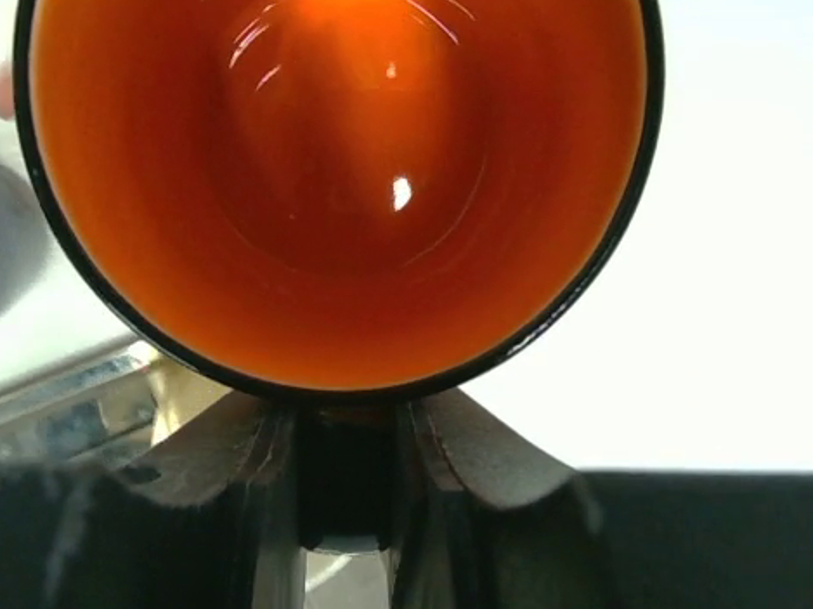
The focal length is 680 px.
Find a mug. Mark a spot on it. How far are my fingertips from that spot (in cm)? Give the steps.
Where the fingertips would meet: at (347, 344), depth ≈ 14.9 cm
Mug: at (338, 85), depth ≈ 14.3 cm
Forward = object depth − fingertip depth = 14.3 − 14.9 = -0.6 cm
Right of the fingertips ≈ -0.2 cm
Down from the fingertips ≈ -5.5 cm
Distance = √(forward² + right² + down²) = √((-0.6)² + (-0.2)² + (-5.5)²) = 5.5 cm
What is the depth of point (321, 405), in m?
0.098
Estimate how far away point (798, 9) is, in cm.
39.9
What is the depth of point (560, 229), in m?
0.101
